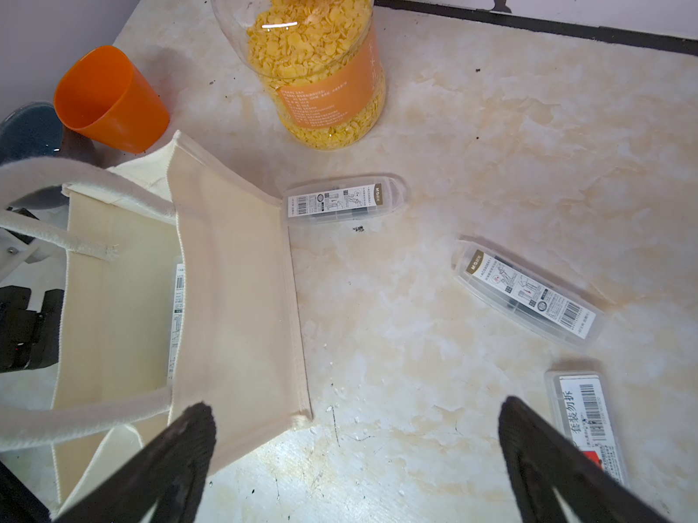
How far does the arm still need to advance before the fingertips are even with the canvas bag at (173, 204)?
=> It's 14.2 centimeters.
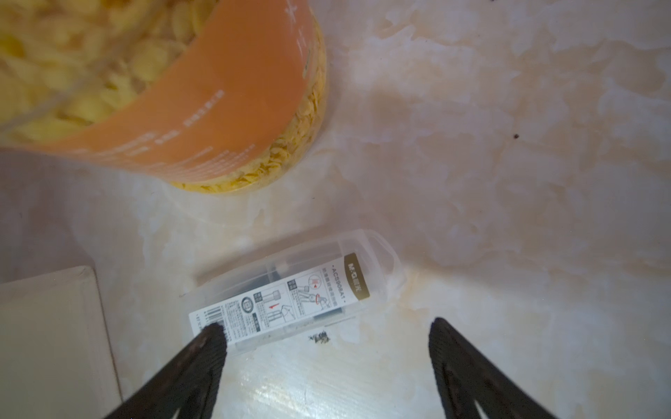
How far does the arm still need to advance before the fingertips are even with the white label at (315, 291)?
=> It's 4.0 centimeters.
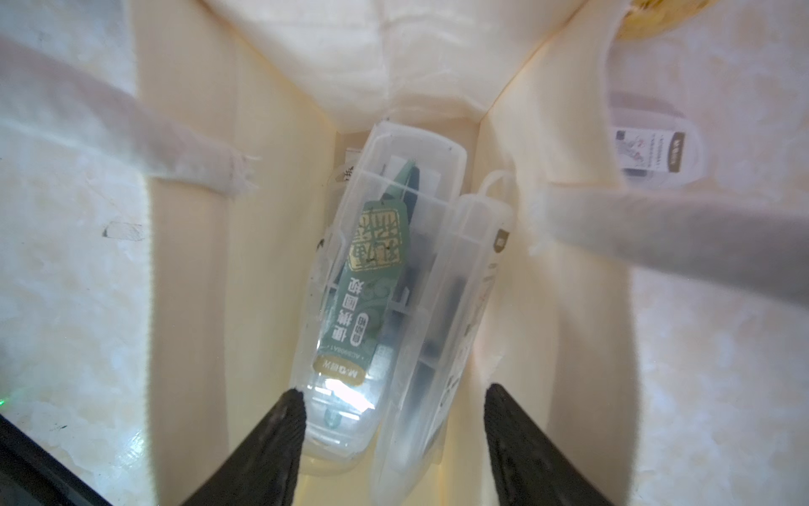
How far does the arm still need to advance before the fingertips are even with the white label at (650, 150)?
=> It's 13.3 centimeters.
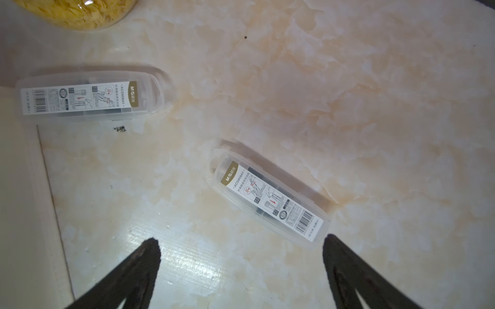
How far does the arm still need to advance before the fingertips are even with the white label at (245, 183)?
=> It's 8.3 centimeters.
